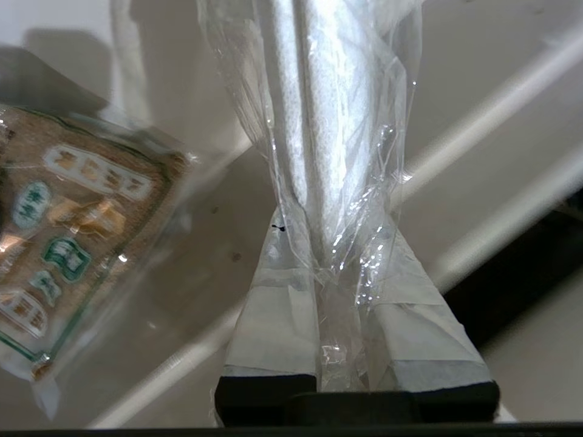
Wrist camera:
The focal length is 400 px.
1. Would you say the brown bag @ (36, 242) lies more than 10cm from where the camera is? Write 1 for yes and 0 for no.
1
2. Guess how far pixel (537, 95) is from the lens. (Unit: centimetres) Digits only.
24
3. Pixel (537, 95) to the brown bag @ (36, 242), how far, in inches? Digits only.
14
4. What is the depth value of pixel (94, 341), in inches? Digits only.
12
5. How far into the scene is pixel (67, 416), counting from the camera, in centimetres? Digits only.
28
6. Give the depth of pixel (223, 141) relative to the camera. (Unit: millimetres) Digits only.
364
